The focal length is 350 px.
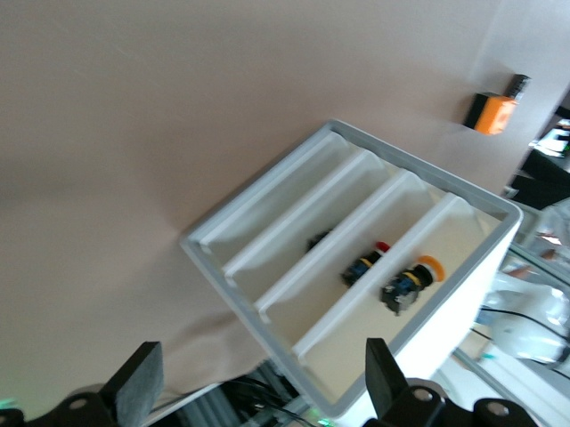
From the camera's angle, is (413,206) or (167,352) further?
(167,352)

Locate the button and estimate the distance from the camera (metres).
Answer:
(411, 281), 0.412 metres

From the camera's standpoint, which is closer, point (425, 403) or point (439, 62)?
point (425, 403)

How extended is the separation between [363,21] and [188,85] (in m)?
0.260

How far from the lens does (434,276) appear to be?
417 mm

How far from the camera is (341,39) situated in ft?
1.485

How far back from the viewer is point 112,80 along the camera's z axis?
314 mm

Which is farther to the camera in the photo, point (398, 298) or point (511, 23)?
point (511, 23)

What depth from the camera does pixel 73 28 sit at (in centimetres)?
27.7

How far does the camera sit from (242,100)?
16.21 inches

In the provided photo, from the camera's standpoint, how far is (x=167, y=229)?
446 mm

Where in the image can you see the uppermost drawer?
(373, 330)

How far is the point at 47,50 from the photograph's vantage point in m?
0.274

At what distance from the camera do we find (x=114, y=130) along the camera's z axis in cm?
33.9

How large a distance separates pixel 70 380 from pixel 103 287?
16.4 cm

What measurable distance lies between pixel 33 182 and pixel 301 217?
28.5 centimetres

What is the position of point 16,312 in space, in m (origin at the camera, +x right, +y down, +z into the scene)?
(-0.298, 0.105, 0.376)

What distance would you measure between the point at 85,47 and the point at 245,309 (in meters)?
0.286

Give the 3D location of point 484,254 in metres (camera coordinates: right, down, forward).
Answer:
(0.191, 0.036, 0.333)
